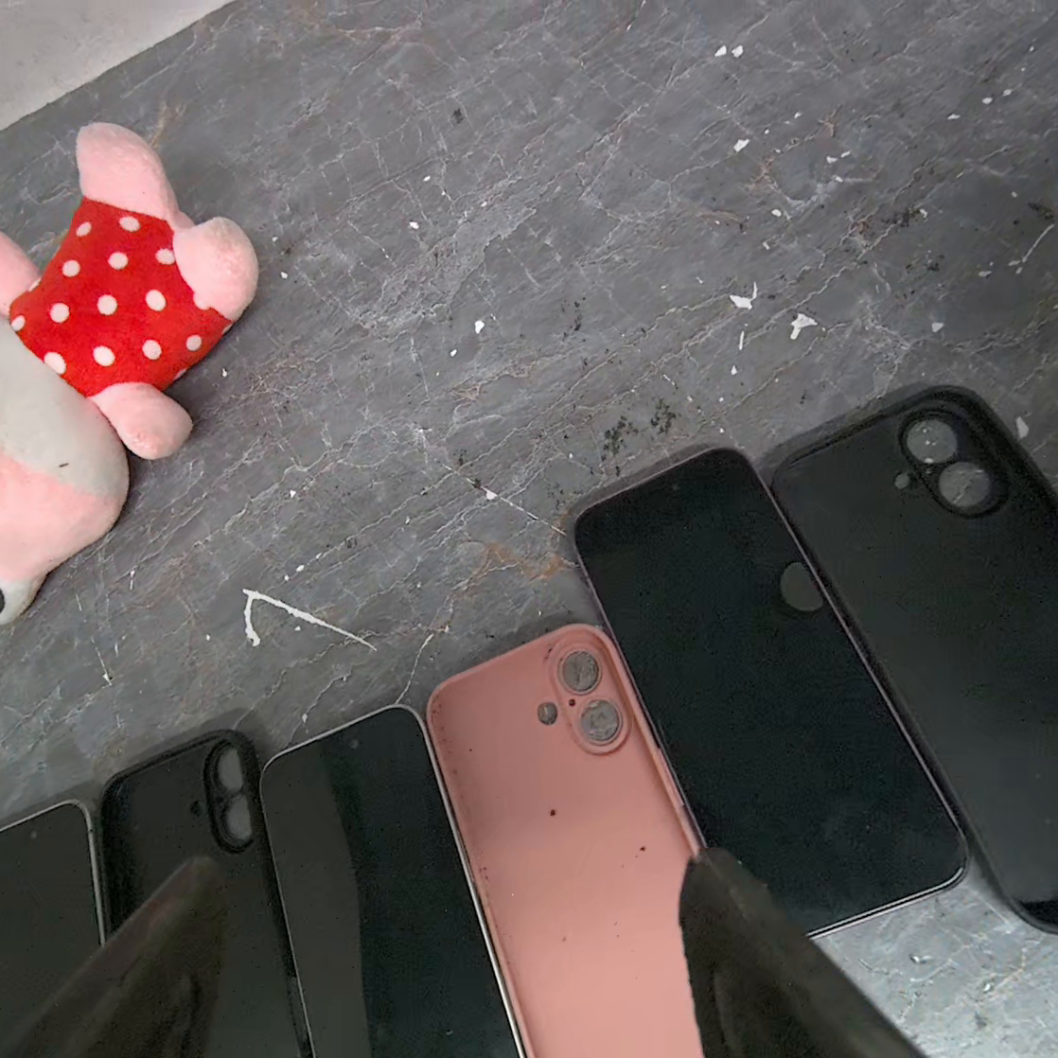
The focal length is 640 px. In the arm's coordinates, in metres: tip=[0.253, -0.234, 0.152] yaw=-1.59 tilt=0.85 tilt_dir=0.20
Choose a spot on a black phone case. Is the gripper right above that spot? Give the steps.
Black phone case: at (986, 612)
Where the gripper would land: (549, 841)
Offset right in the image ≈ 0.148 m
Offset up in the image ≈ 0.066 m
Image right, in the arm's axes = (cos(yaw), sin(yaw)) = (cos(-1.59), sin(-1.59)) = (-0.019, -1.000)
Image up, in the arm's axes = (-sin(yaw), cos(yaw)) = (1.000, -0.019)
Move = offset right × image right + offset up × image up = 0.148 × (-0.019, -1.000) + 0.066 × (1.000, -0.019) = (0.063, -0.149) m
Goal = tip + move = (0.253, -0.234) + (0.063, -0.149) = (0.316, -0.383) m
Distance to move = √(0.063² + (-0.149)²) = 0.162 m
Lined up (within 0.02 m)? 0.162 ≥ 0.02, so no
